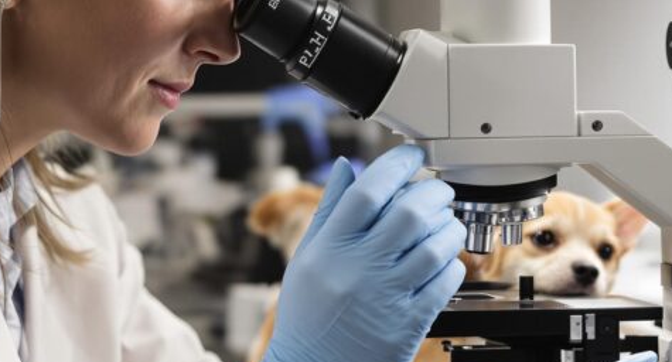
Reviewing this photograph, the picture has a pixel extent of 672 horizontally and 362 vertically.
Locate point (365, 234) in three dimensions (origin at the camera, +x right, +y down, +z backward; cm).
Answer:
(2, 4, -94)

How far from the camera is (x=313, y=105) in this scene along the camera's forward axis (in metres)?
3.75

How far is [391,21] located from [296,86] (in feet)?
6.76

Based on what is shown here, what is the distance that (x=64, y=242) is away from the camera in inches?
52.0

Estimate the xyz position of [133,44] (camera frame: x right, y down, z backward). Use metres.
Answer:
(-0.16, -0.11, -1.04)

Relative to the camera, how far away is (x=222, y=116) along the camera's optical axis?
12.2 ft

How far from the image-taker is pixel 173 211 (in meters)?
3.38

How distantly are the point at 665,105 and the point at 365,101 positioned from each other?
41cm

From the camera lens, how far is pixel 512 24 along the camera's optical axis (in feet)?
2.94

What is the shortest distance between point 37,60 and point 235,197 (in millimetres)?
2423

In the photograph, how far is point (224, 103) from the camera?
3.68 meters

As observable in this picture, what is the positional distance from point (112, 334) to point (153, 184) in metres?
2.15

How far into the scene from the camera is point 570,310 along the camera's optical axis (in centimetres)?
93

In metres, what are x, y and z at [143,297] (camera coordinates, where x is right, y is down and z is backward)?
(-0.21, 0.13, -1.41)

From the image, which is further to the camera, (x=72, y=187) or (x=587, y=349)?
(x=72, y=187)

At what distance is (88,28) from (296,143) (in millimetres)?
2661

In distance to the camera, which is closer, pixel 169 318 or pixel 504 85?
pixel 504 85

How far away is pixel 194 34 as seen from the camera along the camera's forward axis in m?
1.06

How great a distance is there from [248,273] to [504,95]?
210 centimetres

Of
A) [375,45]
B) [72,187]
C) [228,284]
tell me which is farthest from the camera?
[228,284]

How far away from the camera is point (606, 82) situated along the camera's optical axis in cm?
122

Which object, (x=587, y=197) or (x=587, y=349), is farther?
(x=587, y=197)

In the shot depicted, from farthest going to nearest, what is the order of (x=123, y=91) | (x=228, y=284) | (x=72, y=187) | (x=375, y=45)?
(x=228, y=284) > (x=72, y=187) > (x=123, y=91) > (x=375, y=45)
